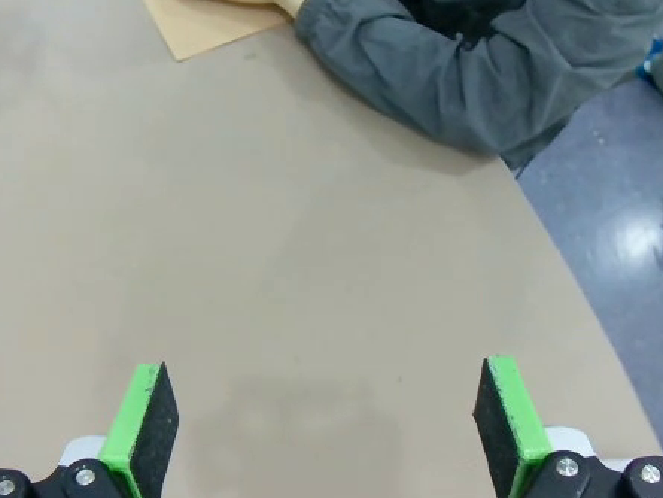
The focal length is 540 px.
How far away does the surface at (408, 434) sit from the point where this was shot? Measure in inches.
17.1 in
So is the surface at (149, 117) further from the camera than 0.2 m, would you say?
Yes
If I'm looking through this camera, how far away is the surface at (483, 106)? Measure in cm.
46.7 cm
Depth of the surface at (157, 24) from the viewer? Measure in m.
0.536 m
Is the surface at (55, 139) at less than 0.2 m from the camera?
No
